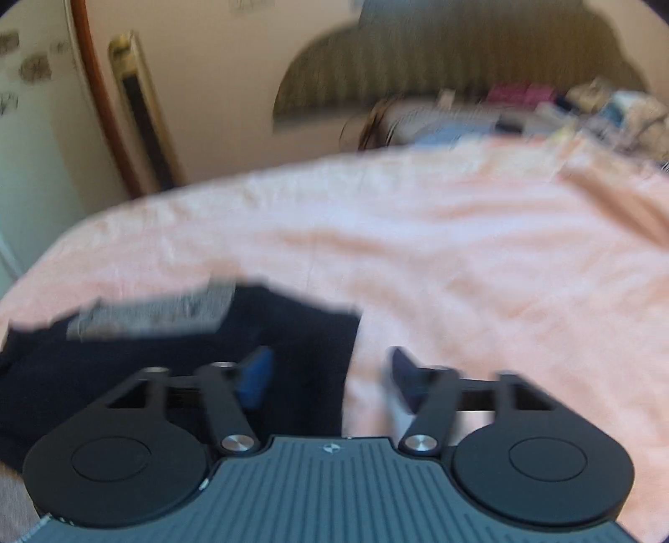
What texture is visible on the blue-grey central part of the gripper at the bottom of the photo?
Parallel raised ridges

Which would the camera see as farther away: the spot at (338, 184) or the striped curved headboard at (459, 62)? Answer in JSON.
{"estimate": "striped curved headboard at (459, 62)"}

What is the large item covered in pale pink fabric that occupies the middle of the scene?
It is a bed.

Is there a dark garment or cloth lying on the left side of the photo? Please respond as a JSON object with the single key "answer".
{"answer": "yes"}

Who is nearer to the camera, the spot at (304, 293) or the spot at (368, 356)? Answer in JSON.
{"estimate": "spot at (368, 356)"}

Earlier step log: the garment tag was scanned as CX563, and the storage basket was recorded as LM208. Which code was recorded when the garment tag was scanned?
The garment tag was scanned as CX563.

